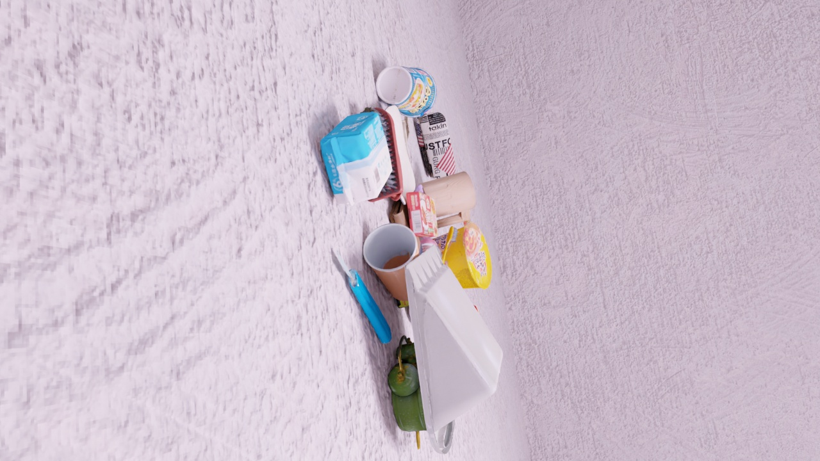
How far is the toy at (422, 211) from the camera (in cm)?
118.5
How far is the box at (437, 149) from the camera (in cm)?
140.7
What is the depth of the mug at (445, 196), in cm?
126.2
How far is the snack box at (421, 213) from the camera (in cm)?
106.7
